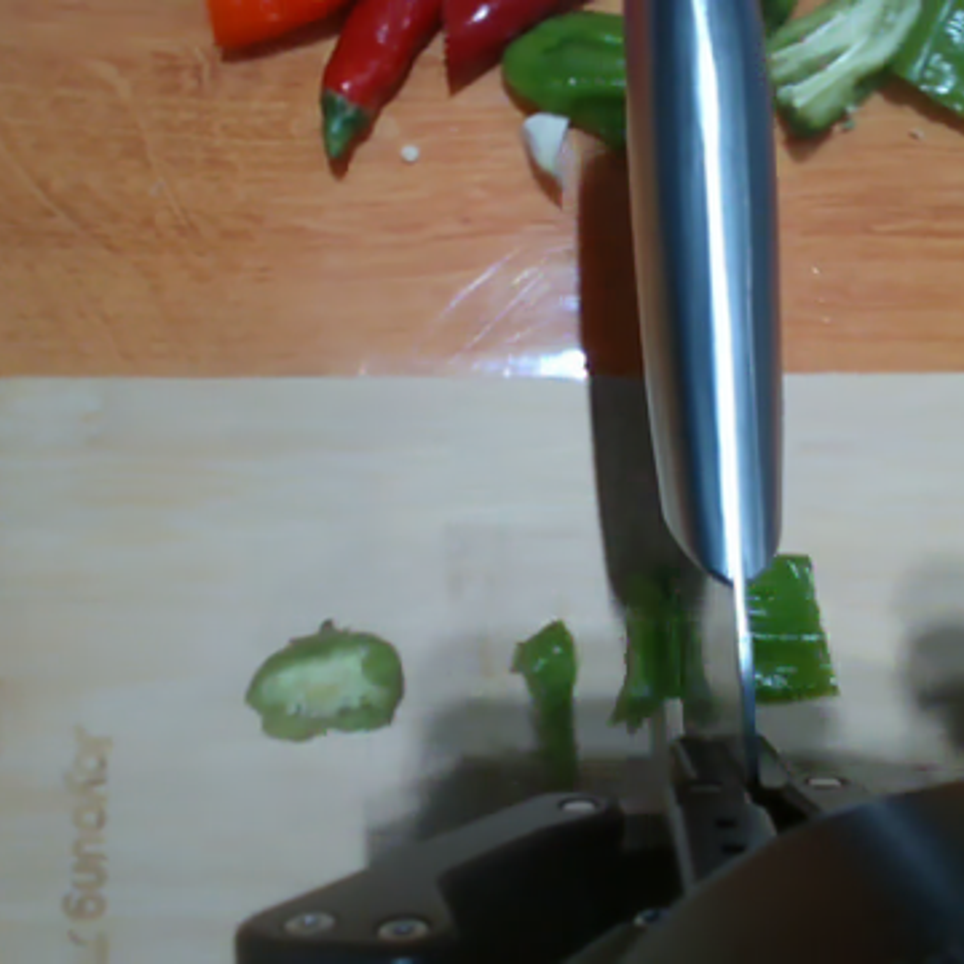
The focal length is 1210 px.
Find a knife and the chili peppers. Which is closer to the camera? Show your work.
Knife: pixel (705, 269), depth ≈ 18.5 cm
Chili peppers: pixel (325, 678), depth ≈ 29.2 cm
Compare the depths: 18.5 < 29.2
Closer to the camera: knife
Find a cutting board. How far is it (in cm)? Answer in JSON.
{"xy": [180, 536], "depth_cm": 29.4}
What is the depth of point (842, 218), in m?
0.315
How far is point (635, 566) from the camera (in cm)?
29.4
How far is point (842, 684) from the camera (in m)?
0.292
